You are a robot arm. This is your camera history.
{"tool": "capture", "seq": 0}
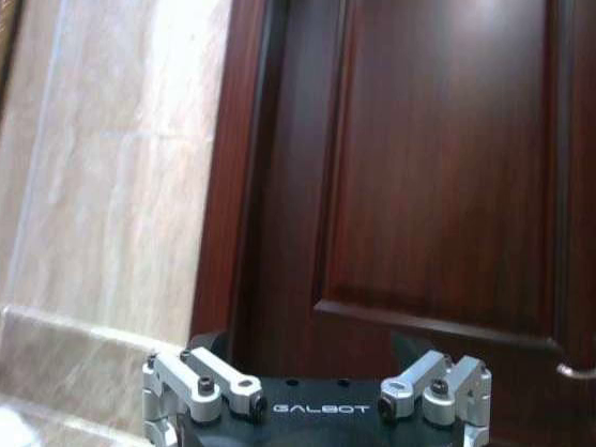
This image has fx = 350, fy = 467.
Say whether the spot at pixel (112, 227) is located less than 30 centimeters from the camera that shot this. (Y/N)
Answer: N
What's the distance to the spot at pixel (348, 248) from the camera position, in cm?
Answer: 69.3
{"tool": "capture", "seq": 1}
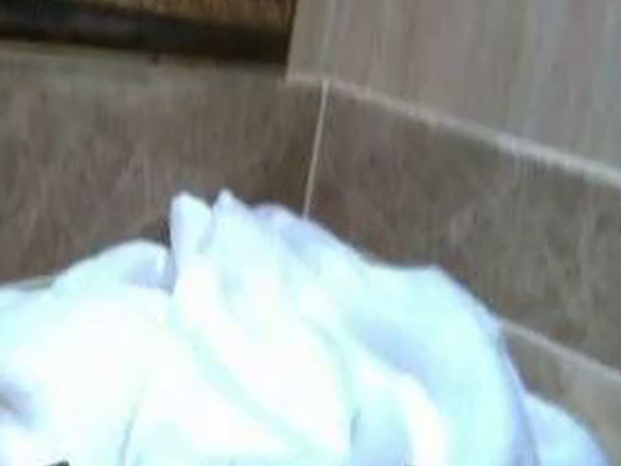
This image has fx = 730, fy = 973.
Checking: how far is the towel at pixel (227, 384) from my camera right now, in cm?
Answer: 32.6
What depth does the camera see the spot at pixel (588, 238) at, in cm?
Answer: 63.8
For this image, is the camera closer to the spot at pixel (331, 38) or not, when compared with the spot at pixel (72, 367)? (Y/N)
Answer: N
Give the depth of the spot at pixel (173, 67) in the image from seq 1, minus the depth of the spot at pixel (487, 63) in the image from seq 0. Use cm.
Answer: -13.6
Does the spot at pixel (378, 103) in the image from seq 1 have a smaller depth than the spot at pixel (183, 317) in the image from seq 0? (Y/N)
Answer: N
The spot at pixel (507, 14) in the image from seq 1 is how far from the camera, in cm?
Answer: 67.7
